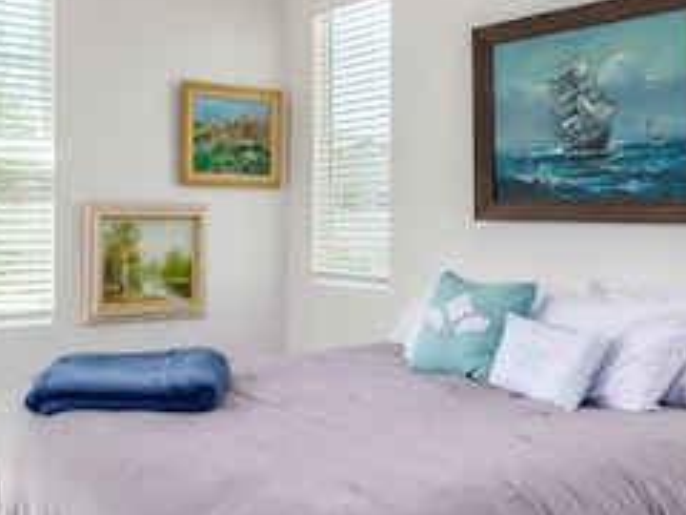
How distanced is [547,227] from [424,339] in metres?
0.76

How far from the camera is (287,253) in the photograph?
4.78m

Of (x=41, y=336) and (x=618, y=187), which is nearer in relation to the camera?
(x=618, y=187)

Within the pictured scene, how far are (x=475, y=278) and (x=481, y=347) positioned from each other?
0.82m

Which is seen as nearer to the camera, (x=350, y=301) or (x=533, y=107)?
(x=533, y=107)

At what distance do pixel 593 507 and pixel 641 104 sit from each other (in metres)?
1.77

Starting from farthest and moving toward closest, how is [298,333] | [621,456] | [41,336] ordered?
[298,333]
[41,336]
[621,456]

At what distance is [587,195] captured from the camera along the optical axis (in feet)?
11.1

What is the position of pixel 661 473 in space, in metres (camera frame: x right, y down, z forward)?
(0.69, 0.47, 2.04)

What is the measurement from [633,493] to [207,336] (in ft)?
9.32

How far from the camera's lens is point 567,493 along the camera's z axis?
184cm

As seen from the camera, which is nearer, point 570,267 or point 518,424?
point 518,424

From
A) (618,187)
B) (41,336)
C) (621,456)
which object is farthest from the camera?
(41,336)

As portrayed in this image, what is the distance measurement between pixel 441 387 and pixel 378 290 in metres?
1.48

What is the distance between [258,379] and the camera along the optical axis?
2827 mm

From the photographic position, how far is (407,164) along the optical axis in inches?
162

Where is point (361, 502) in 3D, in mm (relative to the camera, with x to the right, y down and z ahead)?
(29, 451, 1681)

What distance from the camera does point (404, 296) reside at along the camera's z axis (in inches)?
163

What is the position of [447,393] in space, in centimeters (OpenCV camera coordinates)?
(30, 40, 274)

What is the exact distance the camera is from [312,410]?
246cm

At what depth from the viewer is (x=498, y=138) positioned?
144 inches

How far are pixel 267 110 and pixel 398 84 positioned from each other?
83 cm

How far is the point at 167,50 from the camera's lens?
428cm
